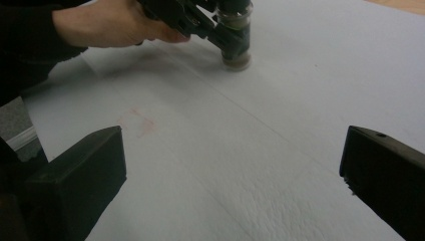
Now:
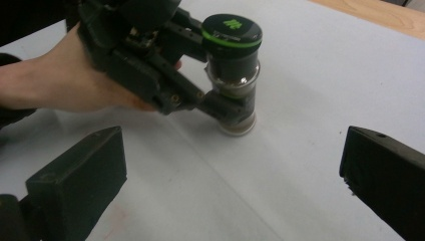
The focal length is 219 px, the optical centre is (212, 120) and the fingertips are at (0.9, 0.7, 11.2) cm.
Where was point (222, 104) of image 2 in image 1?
[225, 33]
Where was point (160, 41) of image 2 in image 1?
out of view
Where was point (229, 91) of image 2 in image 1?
[231, 23]
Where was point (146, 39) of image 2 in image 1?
out of view
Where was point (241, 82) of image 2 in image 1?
[239, 15]
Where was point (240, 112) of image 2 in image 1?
[239, 42]
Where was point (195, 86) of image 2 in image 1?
[208, 18]
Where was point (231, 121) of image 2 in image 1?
[232, 52]
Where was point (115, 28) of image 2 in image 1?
out of view
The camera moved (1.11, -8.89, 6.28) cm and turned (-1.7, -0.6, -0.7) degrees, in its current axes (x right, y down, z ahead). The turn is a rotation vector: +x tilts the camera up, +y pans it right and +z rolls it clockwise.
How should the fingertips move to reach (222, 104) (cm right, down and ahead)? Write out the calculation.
Match in image 1: (225, 33)
Lens distortion: small
With the camera's turn undone = (225, 33) rotated by (1.7, 0.6, 0.7) degrees = (229, 26)
Shift in y = 26 - 104 = -78 px
Pixels from centre = 26 - 120 = -94 px
Depth = (focal length * move down - pixels from centre * move ahead) / shift = (219 * (-8.89) - (-94) * 6.28) / (-78) = (-1946.91 - (-590.32)) / (-78) = -1356.59 / (-78) = 17.4 cm
Right of the camera = (x - centre x) * depth / focal length = (222 - 212) * 17.4 / 219 = 0.8 cm
Down from the camera = (y - centre y) * depth / focal length = (104 - 120) * 17.4 / 219 = -1.3 cm
From the fingertips = (right, down, depth) - fingertips = (0.8, -1.3, 17.4) - (0.9, 0.7, 11.2) = (-0.1, -2.0, 6.2) cm
Is that point where the fingertips would close? no
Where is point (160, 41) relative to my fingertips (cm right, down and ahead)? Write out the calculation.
Match in image 1: out of view, so can't triangulate
Depth by eye: about 18.6 cm
Right of the camera = (x - centre x) * depth / focal length = (160 - 212) * 18.6 / 219 = -4.4 cm
Down from the camera = (y - centre y) * depth / focal length = (41 - 120) * 18.6 / 219 = -6.7 cm
From the fingertips = (right, down, depth) - fingertips = (-4.4, -6.7, 18.6) - (0.9, 0.7, 11.2) = (-5.3, -7.4, 7.4) cm
Is that point where the fingertips would close? no
